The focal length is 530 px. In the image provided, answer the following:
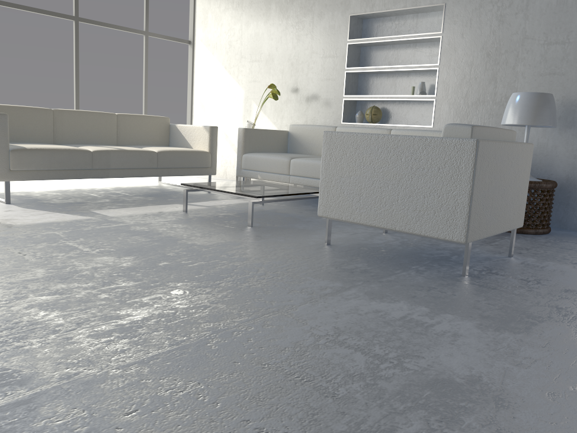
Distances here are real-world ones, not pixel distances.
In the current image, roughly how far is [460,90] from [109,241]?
9.90ft

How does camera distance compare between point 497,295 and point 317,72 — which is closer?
point 497,295

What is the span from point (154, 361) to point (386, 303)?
2.90ft

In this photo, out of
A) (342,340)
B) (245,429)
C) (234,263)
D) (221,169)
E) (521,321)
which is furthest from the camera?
(221,169)

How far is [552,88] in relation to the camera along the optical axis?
3.78 meters

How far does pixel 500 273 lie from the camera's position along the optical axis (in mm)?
2386

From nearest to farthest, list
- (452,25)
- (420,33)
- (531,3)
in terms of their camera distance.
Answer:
(531,3) < (452,25) < (420,33)

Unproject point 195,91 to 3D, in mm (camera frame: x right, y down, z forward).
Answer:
(-1128, -1507, 6360)

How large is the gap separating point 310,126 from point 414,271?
2.86m

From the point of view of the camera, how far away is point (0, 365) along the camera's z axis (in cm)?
123

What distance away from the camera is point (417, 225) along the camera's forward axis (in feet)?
7.71

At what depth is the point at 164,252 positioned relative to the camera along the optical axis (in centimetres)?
241

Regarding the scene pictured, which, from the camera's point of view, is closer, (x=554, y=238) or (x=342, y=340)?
(x=342, y=340)

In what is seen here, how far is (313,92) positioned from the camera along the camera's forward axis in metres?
5.19

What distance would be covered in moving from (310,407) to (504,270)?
5.43ft

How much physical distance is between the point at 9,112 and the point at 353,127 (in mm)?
2760

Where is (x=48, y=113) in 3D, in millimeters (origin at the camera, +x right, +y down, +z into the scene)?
(-1904, -817, 4178)

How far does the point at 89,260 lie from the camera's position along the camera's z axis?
86.8 inches

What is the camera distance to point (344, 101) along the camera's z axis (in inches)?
196

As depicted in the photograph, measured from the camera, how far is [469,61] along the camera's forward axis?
13.6 feet

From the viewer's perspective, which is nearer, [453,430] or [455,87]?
[453,430]

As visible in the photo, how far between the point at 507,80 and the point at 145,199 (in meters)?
2.91

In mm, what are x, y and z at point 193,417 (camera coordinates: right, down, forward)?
(-192, 404, 1056)
